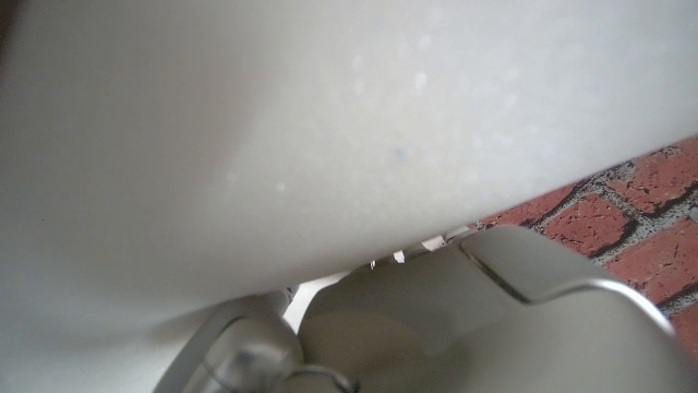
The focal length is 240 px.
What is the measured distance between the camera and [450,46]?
0.050 meters
